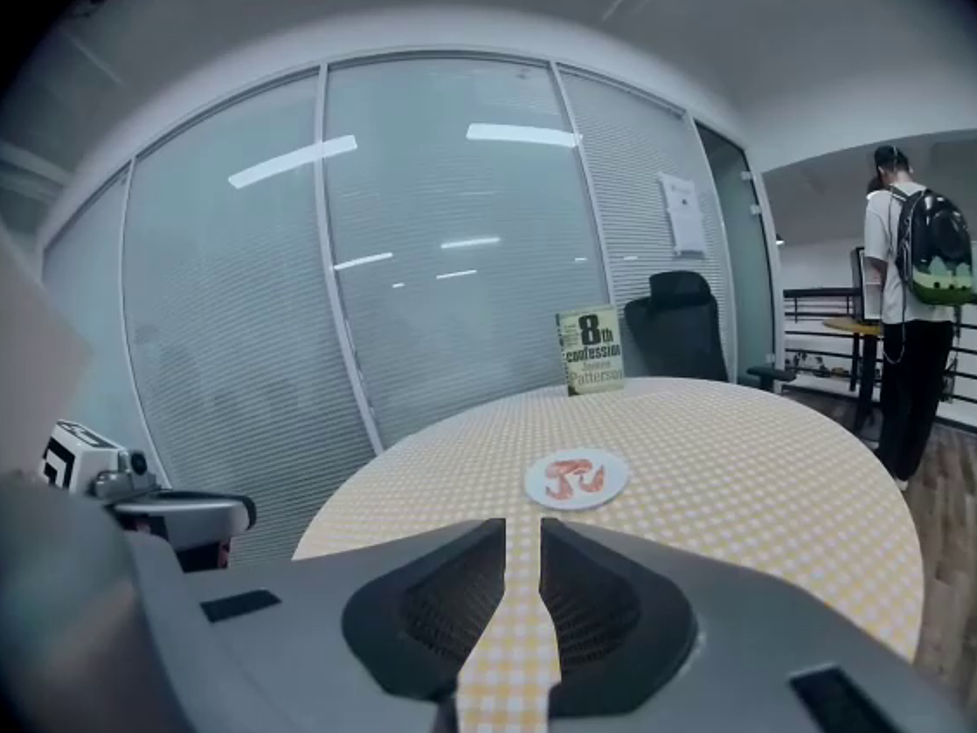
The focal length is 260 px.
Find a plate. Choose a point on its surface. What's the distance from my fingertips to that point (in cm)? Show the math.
Where the fingertips would meet: at (504, 515), depth ≈ 10.7 cm
Plate: at (572, 477), depth ≈ 37.8 cm
Forward = object depth - fingertip depth = 37.8 - 10.7 = 27.1 cm
Right of the fingertips ≈ 8.5 cm
Down from the fingertips ≈ 7.4 cm
Distance = √(forward² + right² + down²) = √(27.1² + 8.5² + 7.4²) = 29.3 cm
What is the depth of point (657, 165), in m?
1.096
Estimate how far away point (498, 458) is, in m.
0.500
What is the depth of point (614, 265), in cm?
110.2
